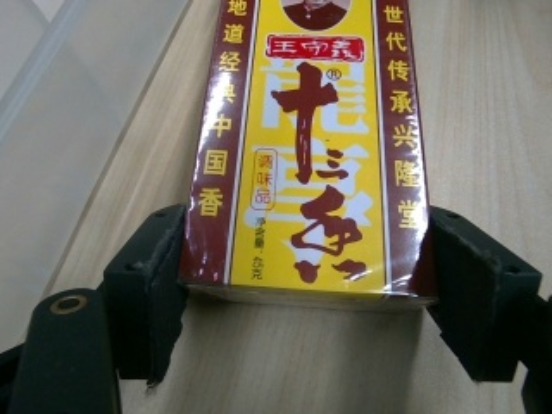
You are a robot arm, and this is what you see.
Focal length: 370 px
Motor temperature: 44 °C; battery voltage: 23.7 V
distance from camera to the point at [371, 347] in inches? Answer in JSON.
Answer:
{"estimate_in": 4.0}
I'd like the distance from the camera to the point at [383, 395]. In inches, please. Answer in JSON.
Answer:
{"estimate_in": 3.8}
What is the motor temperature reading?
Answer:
44 °C
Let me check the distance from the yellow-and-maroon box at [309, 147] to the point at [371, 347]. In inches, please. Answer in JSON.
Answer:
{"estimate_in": 2.3}
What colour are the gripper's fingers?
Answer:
The gripper's fingers are black.
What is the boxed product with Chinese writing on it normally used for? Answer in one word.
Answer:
Seasoning
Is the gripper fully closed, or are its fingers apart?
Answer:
The gripper is open, with its fingers apart on either side of a box.
